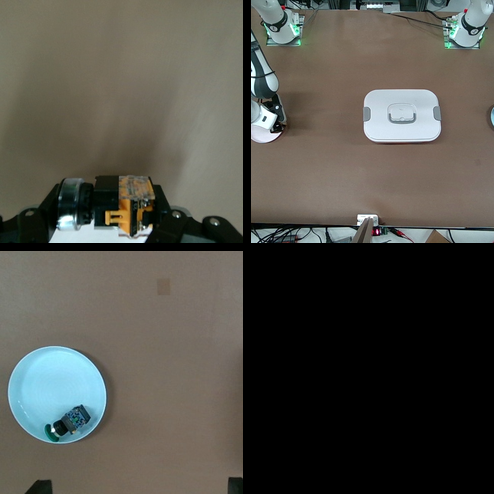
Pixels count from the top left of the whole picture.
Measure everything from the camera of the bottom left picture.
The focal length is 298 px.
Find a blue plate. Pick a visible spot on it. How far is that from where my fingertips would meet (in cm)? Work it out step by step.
Where the fingertips would meet: at (142, 484), depth ≈ 16.4 cm
Blue plate: at (48, 380), depth ≈ 56.2 cm
Ahead = object depth − fingertip depth = 56.2 − 16.4 = 39.8 cm
Right of the fingertips ≈ -20.3 cm
Down from the fingertips ≈ -4.6 cm
Distance = √(ahead² + right² + down²) = √(39.8² + (-20.3)² + (-4.6)²) = 44.9 cm
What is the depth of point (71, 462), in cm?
58.6
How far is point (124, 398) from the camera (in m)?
0.566
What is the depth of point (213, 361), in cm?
55.2
